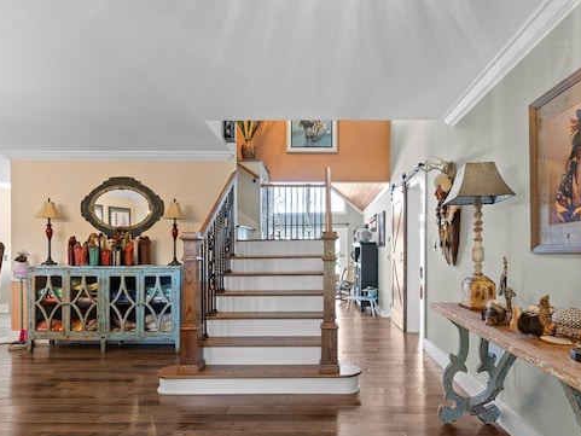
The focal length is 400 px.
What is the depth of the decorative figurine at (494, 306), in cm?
190.1
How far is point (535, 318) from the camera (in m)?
1.650
